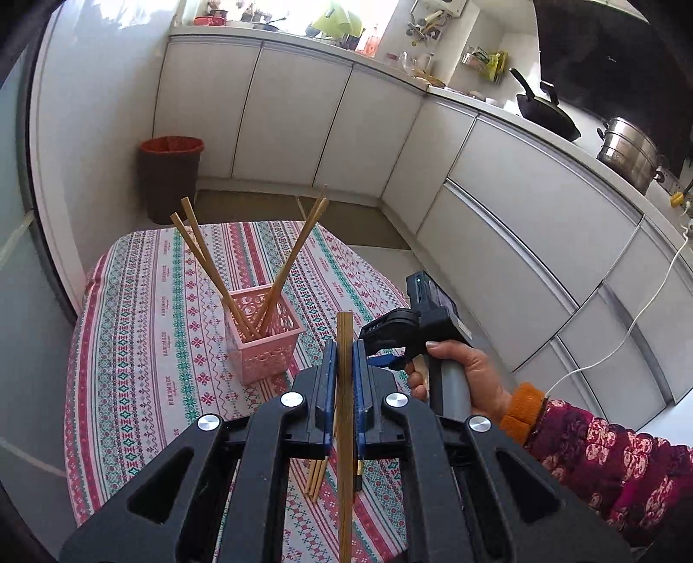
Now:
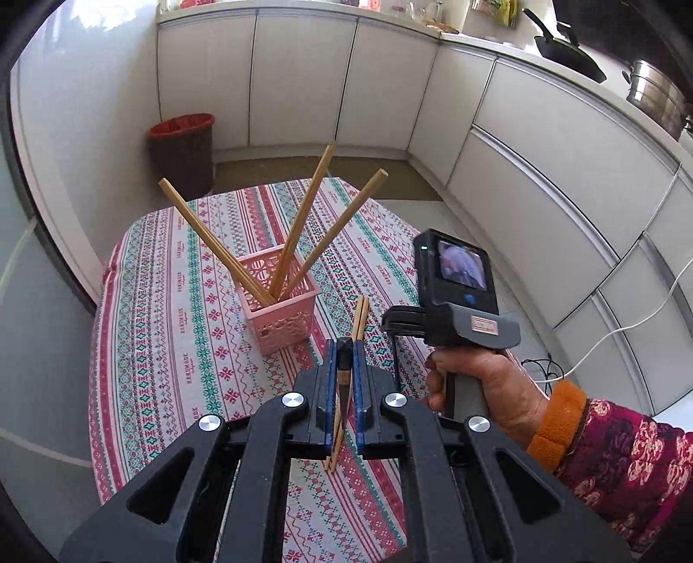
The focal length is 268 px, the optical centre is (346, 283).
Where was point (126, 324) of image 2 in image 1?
[108, 339]
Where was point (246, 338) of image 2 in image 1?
[227, 367]
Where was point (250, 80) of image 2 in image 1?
[243, 111]
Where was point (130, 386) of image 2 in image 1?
[110, 401]
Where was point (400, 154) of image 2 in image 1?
[374, 201]
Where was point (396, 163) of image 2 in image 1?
[369, 209]
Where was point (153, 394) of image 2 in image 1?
[134, 412]
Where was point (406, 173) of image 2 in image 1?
[379, 221]
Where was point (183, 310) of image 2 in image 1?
[166, 333]
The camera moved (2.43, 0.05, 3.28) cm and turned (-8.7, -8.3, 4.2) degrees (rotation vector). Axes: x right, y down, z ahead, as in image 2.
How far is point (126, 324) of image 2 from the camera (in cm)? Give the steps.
Same point in image 1: (108, 339)
Lens distortion: too large to triangulate
Depth by eye: about 28.6 cm
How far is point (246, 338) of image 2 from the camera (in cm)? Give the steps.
Same point in image 1: (227, 367)
Lens distortion: too large to triangulate
Depth by eye: about 32.1 cm
